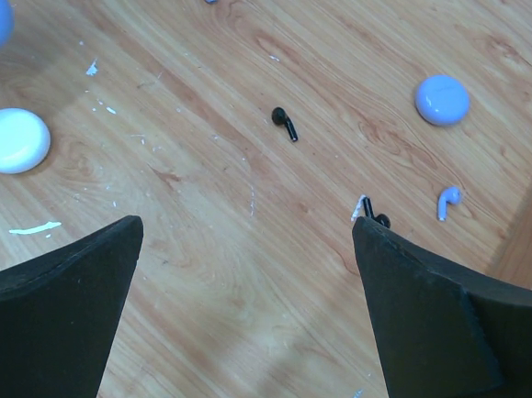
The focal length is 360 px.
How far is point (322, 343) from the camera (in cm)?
26.5
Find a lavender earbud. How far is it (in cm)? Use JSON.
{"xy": [451, 195], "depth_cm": 30.9}
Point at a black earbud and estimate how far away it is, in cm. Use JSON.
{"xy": [279, 117], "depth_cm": 30.3}
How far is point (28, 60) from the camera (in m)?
0.29
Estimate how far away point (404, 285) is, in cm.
9.9
